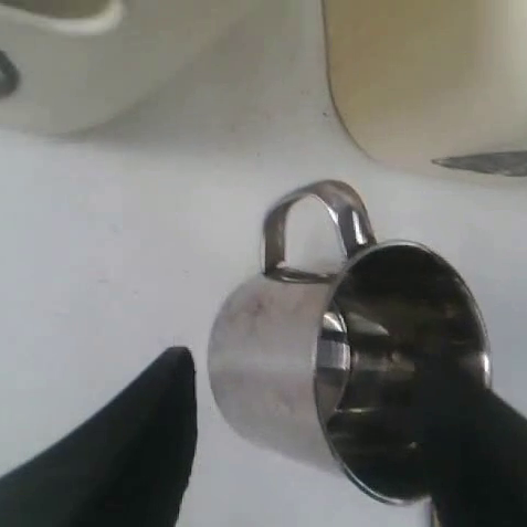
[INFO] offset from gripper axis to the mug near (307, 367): right: 2 mm, then down: 26 mm
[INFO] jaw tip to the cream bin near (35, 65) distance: 105 mm
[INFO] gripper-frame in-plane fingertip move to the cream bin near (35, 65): left: 68 mm, then up: 64 mm
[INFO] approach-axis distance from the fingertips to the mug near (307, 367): 46 mm
